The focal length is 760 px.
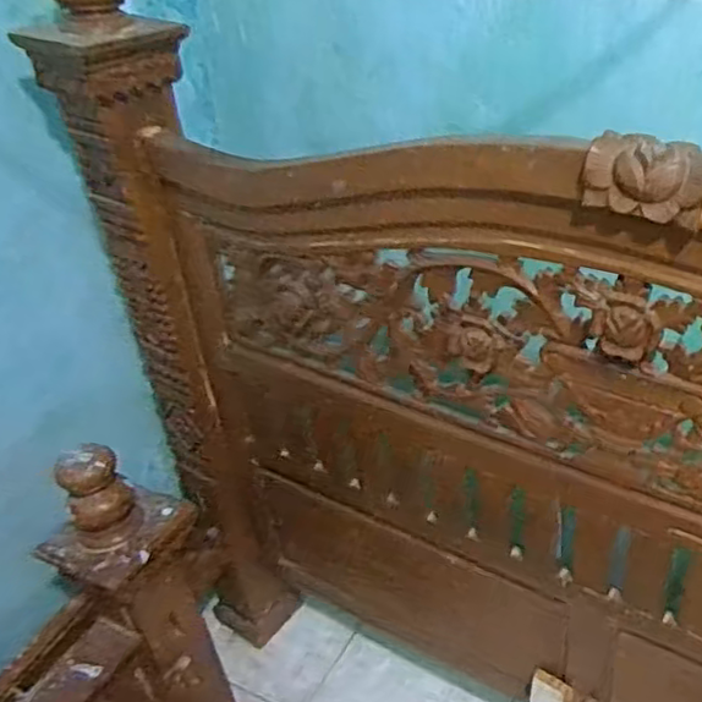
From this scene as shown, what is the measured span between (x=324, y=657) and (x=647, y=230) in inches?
52.29

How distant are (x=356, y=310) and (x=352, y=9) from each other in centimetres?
57.4

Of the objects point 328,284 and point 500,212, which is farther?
point 328,284

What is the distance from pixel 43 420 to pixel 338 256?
68.5cm

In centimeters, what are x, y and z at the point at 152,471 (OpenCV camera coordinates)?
(-40.6, 25.3, 171.3)

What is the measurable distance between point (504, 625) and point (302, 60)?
1221mm

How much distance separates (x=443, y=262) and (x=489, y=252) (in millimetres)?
76

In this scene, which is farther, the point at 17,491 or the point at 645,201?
the point at 17,491

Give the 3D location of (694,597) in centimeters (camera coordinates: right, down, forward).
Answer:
(46.4, 33.5, 98.0)

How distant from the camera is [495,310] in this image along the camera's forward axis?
0.930m

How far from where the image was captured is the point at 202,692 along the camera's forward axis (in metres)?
1.434

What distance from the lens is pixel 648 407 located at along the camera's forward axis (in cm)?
86.7

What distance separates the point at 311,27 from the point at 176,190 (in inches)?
16.71

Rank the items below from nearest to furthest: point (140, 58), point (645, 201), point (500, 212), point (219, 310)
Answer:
point (645, 201) < point (500, 212) < point (140, 58) < point (219, 310)

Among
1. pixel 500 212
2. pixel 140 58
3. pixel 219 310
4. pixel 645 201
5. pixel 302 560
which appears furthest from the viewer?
pixel 302 560

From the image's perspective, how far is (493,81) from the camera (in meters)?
1.215

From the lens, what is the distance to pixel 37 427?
1447mm

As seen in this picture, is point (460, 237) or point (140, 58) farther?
point (140, 58)

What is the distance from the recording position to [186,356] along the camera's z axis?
4.647 ft

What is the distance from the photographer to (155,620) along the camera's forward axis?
51.55 inches

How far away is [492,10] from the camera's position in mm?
1174

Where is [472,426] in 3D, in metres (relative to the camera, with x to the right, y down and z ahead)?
(0.177, 0.107, 1.079)

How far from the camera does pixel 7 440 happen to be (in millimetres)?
1389
